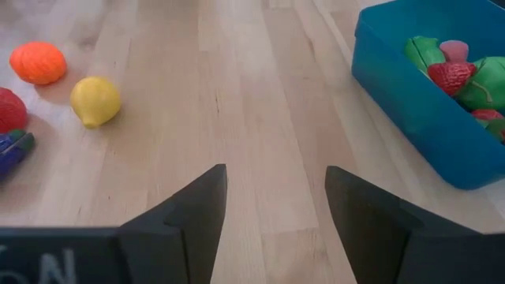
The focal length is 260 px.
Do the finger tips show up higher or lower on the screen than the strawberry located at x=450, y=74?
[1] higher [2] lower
2
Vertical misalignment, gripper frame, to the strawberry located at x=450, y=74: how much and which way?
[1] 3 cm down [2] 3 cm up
2
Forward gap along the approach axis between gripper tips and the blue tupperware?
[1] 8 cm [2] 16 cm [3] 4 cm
1
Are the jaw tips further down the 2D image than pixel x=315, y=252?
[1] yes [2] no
2
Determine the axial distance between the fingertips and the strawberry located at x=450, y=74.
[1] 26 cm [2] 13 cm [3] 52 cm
2
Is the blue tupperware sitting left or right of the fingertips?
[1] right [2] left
1
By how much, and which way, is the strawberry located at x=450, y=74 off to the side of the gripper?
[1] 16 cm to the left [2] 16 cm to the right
2
